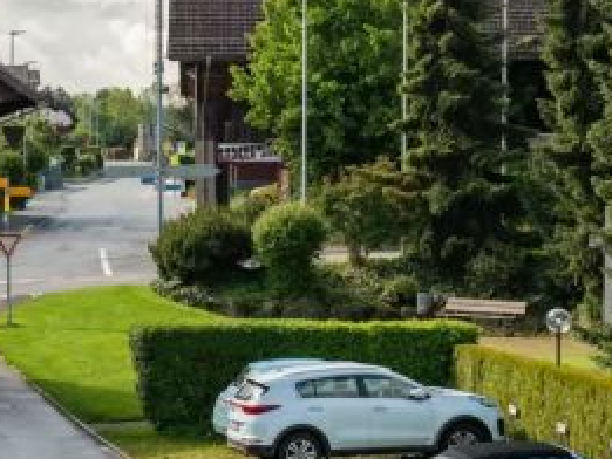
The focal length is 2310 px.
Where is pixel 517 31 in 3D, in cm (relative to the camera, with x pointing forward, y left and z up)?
(7692, -685, 648)

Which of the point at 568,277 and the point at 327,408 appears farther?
the point at 568,277

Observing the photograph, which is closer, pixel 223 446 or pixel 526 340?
pixel 223 446

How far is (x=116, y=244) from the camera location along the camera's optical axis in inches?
2750

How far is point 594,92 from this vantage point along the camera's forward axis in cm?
5160

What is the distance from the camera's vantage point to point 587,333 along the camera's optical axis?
44.1 m

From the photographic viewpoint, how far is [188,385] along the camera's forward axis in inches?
1545

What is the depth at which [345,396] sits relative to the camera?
3602cm

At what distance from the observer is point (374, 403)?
119 feet

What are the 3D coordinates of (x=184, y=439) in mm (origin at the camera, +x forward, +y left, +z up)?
(38888, 2043, -3533)

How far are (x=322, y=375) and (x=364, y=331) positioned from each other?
4922 millimetres

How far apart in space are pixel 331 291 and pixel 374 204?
3.39 m

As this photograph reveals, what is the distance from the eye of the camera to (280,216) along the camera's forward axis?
2056 inches

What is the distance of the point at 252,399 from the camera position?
35636 millimetres

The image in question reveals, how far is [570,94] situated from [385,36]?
17.8 m

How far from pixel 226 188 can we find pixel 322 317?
2836cm

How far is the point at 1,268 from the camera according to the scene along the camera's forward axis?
2413 inches

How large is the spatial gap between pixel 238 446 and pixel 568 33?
806 inches

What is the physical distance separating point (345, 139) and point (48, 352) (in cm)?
2429

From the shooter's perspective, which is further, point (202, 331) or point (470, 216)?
point (470, 216)

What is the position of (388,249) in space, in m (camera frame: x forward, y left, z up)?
(59.59, -2.08, -0.51)
